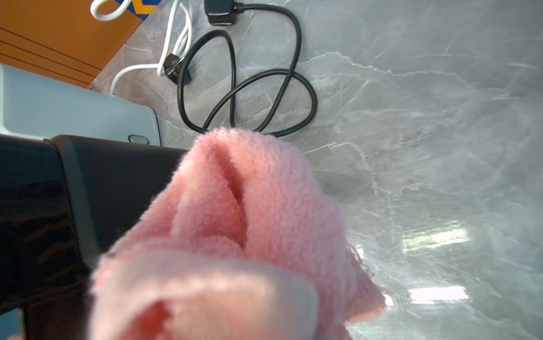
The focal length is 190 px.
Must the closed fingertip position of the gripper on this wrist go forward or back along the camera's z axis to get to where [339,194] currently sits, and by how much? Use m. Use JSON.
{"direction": "forward", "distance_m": 0.128}

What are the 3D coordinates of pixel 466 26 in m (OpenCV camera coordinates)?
(0.193, -0.124, 0.182)

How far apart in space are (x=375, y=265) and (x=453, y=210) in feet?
0.287

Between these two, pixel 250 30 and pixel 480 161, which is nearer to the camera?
pixel 480 161

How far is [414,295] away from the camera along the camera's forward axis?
186 mm

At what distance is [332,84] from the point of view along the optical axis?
0.235m

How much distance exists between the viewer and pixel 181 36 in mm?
356

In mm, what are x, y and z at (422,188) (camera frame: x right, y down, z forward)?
(156, 21, 189)

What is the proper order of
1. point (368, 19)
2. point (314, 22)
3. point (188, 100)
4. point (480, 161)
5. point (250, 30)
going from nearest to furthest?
1. point (480, 161)
2. point (368, 19)
3. point (314, 22)
4. point (250, 30)
5. point (188, 100)

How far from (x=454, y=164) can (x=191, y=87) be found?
384mm

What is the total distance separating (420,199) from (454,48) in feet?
0.464

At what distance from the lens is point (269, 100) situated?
27.3 centimetres

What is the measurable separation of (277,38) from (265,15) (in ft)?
0.147

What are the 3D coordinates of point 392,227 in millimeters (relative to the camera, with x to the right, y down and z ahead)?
(132, 59, 198)

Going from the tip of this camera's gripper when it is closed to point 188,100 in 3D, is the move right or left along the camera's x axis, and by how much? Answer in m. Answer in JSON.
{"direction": "left", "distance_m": 0.144}

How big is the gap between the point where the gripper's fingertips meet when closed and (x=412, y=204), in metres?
0.177

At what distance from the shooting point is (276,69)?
0.876 ft

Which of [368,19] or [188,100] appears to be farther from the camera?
[188,100]

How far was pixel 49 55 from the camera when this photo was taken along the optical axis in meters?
0.468

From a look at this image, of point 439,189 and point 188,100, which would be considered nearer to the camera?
point 439,189

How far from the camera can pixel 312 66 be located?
0.248 m

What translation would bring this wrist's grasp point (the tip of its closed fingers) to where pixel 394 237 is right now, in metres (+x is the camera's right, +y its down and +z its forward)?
(0.133, 0.018, 0.101)

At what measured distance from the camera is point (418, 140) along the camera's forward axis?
0.193 metres

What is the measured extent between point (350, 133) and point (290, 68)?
0.371 ft

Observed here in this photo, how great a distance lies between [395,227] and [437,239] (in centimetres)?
3.4

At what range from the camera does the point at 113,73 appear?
49.0 cm

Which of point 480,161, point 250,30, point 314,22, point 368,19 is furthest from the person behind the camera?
point 250,30
